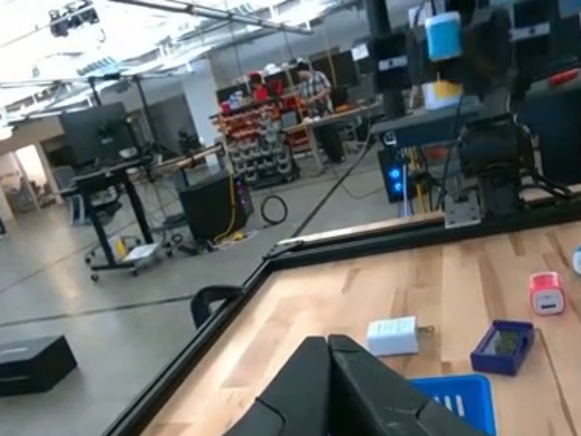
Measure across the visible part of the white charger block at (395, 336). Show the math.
Actual span ≈ 4.8 cm
Edge pixels: (366, 339), (417, 334)
Span in the image = √((417 − 366)² + (339 − 334)²) = 51 px
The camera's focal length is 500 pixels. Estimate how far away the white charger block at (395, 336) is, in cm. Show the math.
Distance = focal length × actual span ÷ span in the image = 500 × 4.8 ÷ 51 = 47.1 cm
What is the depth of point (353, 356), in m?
0.092
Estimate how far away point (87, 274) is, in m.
4.703
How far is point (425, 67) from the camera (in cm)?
52.1
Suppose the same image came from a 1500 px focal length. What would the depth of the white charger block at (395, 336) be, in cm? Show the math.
Distance = focal length × actual span ÷ span in the image = 1500 × 4.8 ÷ 51 = 141.2 cm
